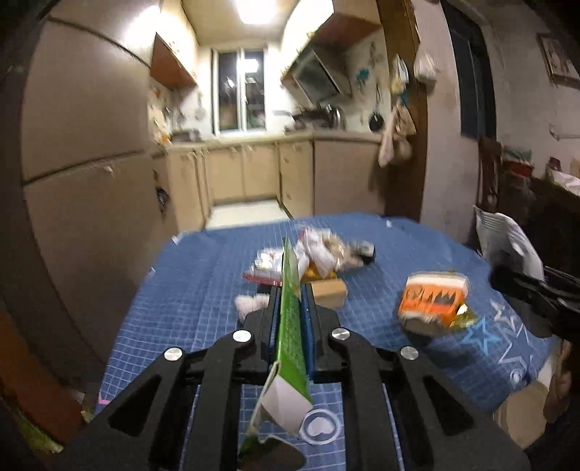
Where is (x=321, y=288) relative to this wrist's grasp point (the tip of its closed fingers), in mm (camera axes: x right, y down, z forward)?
(38, 29, 155)

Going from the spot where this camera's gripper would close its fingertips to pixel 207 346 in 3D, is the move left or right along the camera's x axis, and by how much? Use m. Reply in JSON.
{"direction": "left", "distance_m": 0.102}

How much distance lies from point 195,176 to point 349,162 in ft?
3.870

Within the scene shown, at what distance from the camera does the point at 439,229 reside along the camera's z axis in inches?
48.64

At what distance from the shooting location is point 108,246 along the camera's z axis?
406 millimetres

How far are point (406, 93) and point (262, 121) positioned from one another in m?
2.290

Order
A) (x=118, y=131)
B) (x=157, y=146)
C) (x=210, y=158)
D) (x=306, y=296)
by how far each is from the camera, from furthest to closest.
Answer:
(x=210, y=158)
(x=157, y=146)
(x=118, y=131)
(x=306, y=296)

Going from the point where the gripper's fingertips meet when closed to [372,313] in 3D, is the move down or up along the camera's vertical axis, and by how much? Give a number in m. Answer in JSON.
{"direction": "down", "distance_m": 0.067}

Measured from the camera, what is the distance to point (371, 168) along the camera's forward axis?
1271mm

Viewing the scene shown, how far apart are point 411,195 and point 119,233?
1380 mm

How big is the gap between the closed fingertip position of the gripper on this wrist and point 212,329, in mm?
184

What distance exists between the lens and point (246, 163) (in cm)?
249.6

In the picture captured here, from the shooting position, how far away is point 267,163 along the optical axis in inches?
99.47

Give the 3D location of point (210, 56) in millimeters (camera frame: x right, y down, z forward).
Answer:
(-1116, -2484, 2095)

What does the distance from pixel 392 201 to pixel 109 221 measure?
144.9 cm

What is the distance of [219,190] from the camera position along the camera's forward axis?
2.582 meters

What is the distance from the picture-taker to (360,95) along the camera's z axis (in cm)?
144.9

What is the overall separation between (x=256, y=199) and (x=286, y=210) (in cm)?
56.5

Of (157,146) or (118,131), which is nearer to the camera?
(118,131)

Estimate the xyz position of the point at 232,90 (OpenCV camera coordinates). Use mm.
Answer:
(-819, -2053, 2472)

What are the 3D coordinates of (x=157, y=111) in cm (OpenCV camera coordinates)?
(-147.1, -139.6, 180.0)

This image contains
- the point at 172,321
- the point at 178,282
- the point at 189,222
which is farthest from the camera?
the point at 189,222

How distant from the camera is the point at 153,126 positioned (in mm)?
1644

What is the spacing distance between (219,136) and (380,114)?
219.4 centimetres

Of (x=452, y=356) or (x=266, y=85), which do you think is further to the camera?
(x=266, y=85)

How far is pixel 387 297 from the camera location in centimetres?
30.9

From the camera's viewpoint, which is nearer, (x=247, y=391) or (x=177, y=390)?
(x=177, y=390)
